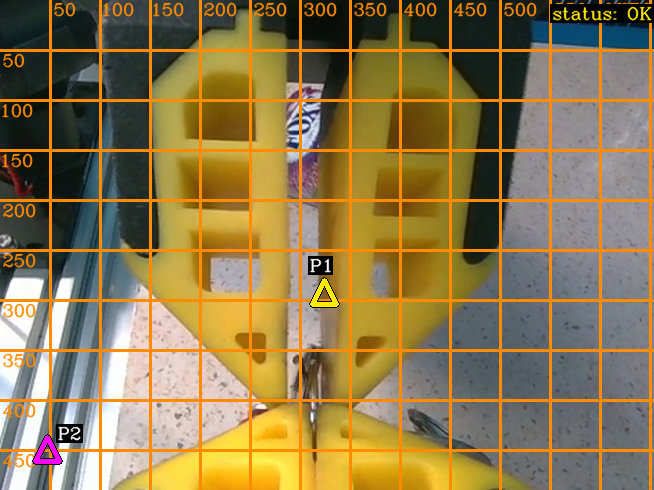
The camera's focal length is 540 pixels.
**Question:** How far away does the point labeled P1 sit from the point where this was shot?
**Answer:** 4.0 in

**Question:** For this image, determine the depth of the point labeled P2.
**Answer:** 10.9 in

